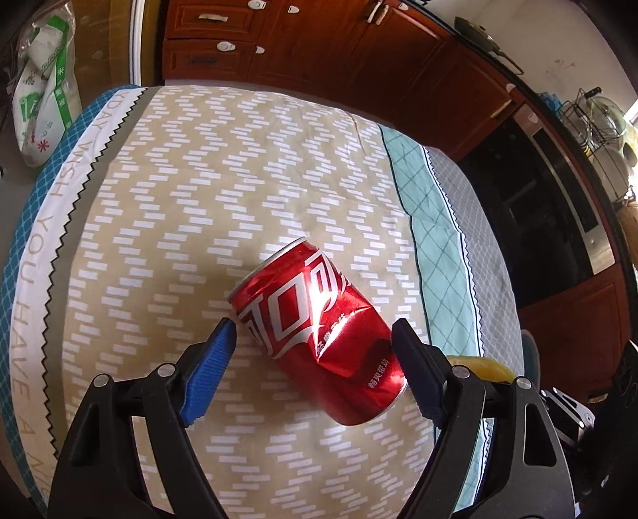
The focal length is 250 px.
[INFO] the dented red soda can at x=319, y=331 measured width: 54mm
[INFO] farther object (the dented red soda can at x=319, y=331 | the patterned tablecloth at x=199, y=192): the patterned tablecloth
